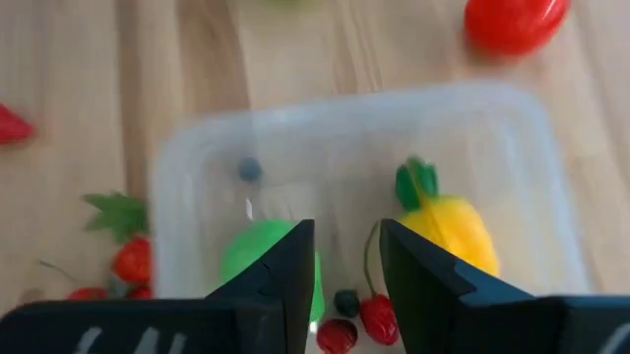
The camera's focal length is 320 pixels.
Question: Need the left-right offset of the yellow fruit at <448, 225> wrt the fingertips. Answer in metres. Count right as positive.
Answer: +0.048

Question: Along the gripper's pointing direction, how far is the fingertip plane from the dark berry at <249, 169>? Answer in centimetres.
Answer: 9.0

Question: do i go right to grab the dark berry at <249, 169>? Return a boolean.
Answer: false

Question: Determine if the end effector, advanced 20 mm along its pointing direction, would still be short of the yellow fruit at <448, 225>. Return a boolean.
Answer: true

